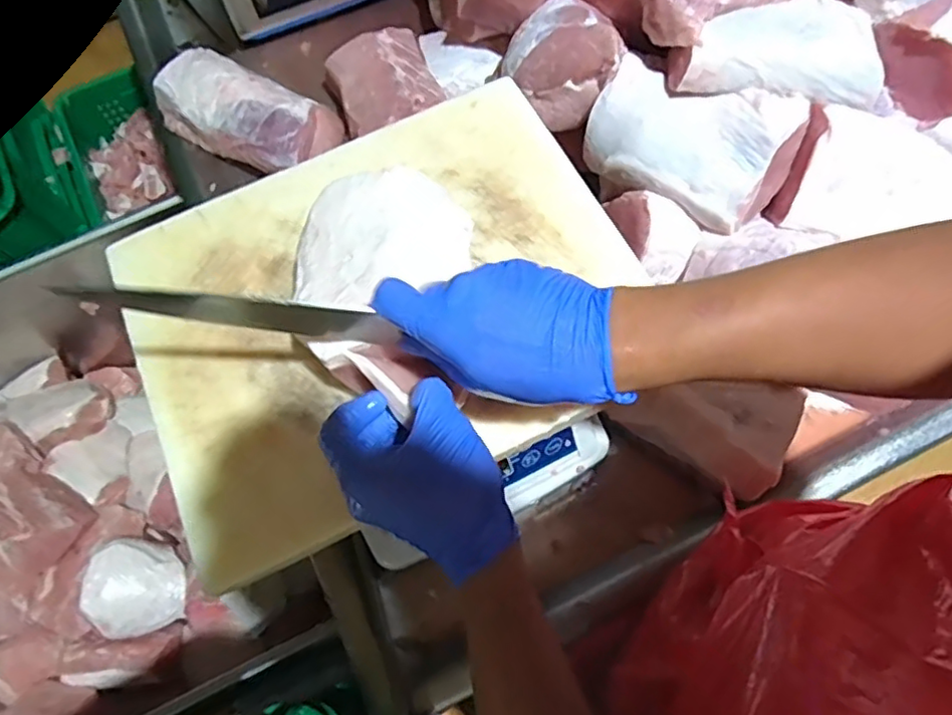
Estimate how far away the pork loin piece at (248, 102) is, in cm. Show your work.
Edges: (161, 68), (328, 150)
Actual size ≈ 21.8 cm
Size in pixels = √((328 - 161)² + (150 - 68)²) = 186 px
Focal length ≈ 620 px
Distance = focal length × actual size / size in pixels = 620 × 21.8 / 186 = 72.7 cm
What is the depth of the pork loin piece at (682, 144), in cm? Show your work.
Edges: (596, 100), (788, 174)
Actual size ≈ 19.7 cm
Size in pixels = √((788 - 596)² + (174 - 100)²) = 206 px
Distance = focal length × actual size / size in pixels = 620 × 19.7 / 206 = 59.3 cm
